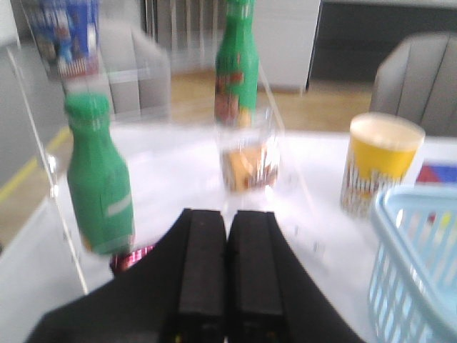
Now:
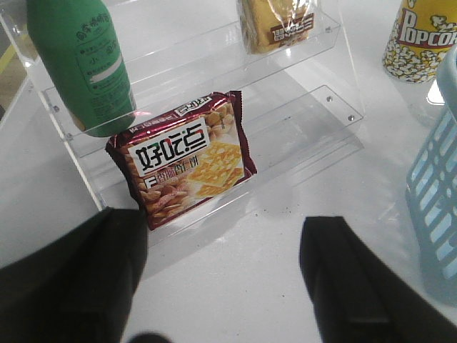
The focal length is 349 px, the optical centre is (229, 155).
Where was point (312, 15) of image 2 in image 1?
[276, 166]
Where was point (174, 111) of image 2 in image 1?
hidden
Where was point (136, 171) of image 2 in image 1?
hidden
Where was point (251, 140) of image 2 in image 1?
hidden
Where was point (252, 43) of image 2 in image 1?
[231, 185]
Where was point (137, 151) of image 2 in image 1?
hidden
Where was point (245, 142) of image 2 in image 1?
hidden
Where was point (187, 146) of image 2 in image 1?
hidden
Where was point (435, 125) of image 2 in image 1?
[376, 251]
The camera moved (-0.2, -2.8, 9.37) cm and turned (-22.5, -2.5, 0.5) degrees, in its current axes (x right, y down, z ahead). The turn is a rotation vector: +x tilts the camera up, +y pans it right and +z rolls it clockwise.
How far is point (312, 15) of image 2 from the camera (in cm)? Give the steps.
Same point in image 1: (276, 166)
Lens distortion: small
Corrected for the turn = (276, 166) rotated by (22.5, 2.5, -0.5) degrees = (295, 22)
Disparity in x = 295 - 312 = -17 px
Pixels from centre = 295 - 229 = 66 px
Depth = (focal length × move right - pixels from centre × move ahead) / disparity = (349 × (-0.2) - 66 × 9.37) / (-17) = (-69.8 - 618.42) / (-17) = -688.22 / (-17) = 40.5 cm
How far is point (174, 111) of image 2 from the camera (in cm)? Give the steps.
Same point in image 1: hidden, so can't triangulate
Estimated depth ≈ 35.6 cm
